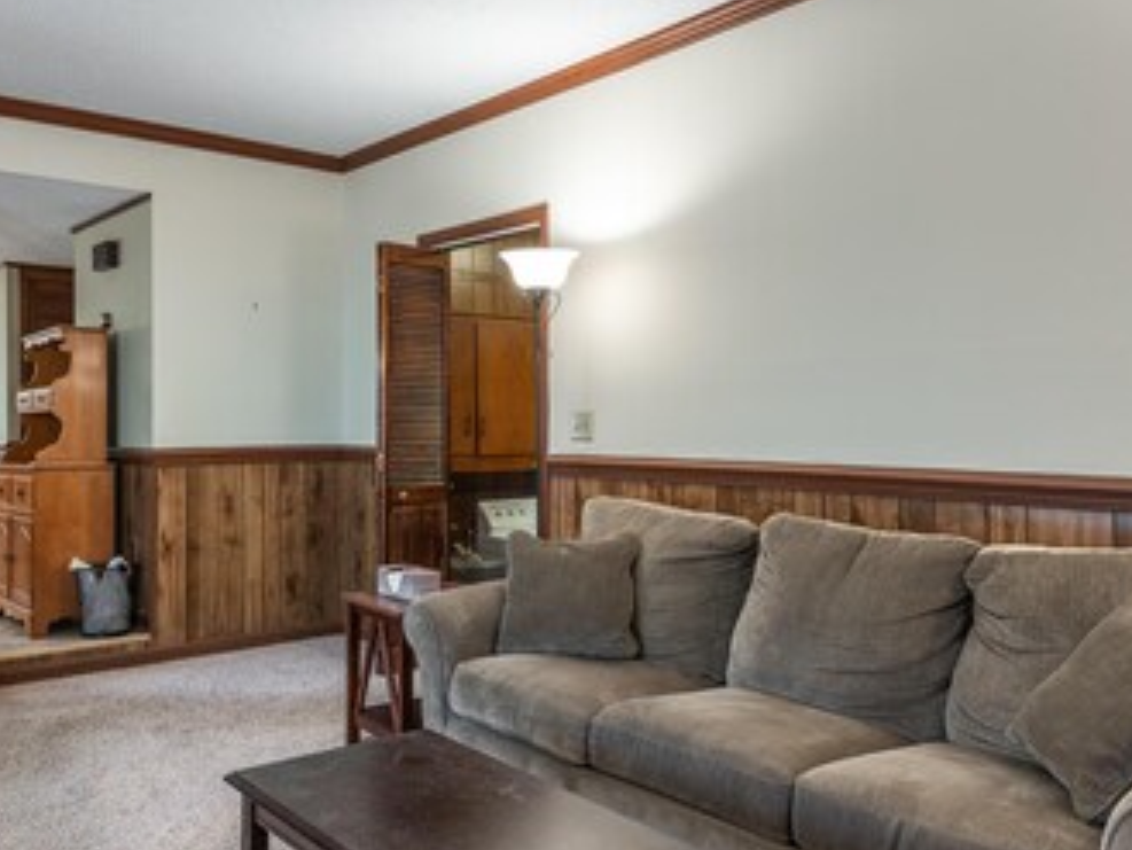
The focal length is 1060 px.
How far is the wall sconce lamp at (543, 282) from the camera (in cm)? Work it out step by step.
Endpoints: (498, 257), (579, 257)
True size ≈ 30.8 cm
Apparent size = 579 − 498 = 81 px
Distance = focal length × true size ÷ apparent size = 1060 × 30.8 ÷ 81 = 403.1 cm
